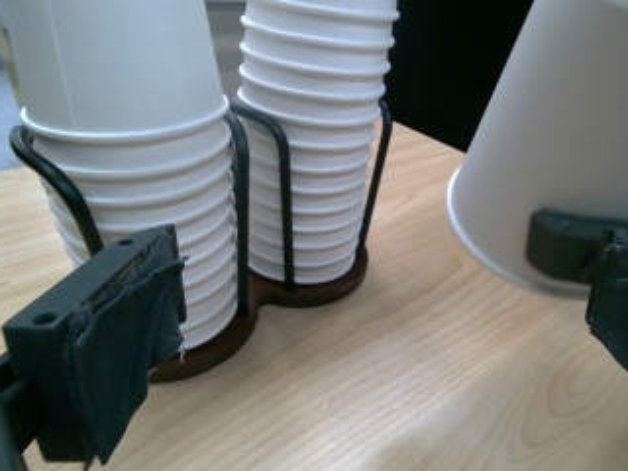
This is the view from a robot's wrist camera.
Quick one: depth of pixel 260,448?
Somewhere near 21.2 centimetres.

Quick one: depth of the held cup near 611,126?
Somewhere near 11.1 centimetres.

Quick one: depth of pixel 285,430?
Somewhere near 22.0 centimetres.

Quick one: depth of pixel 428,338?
Somewhere near 27.7 centimetres.

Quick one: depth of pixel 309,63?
Somewhere near 21.8 centimetres.

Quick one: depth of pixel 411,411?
Somewhere near 23.1 centimetres.

